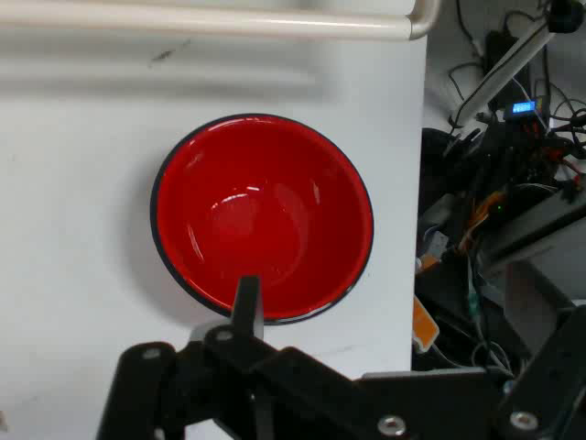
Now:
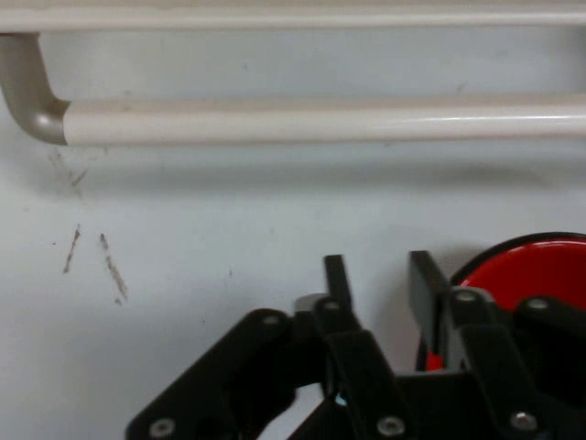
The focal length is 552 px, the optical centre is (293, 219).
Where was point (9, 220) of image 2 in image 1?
out of view
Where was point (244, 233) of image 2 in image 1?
[32, 126]
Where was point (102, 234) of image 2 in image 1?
out of view
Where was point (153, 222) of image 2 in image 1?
out of view
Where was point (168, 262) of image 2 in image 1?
out of view
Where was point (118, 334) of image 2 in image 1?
out of view
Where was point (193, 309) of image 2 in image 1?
out of view
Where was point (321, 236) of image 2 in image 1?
[98, 131]
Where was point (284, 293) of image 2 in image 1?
[65, 171]
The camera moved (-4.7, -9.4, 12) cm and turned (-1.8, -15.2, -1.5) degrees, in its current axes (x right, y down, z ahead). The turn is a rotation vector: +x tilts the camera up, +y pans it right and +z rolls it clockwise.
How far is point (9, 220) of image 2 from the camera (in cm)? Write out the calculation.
In image 1: out of view, so can't triangulate
Estimated depth: about 32.7 cm
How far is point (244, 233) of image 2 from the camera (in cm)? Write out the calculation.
In image 1: (32, 126)
Lens distortion: small
Without the rotation = (32, 126) rotated by (1.8, 15.2, 1.5) degrees = (196, 112)
Shift in y = 112 - 233 = -121 px
Pixels from centre = 112 - 219 = -107 px
Depth = (focal length * move down - pixels from centre * move ahead) / shift = (552 * (-9.4) - (-107) * 12) / (-121) = (-5188.8 - (-1284)) / (-121) = -3904.8 / (-121) = 32.3 cm
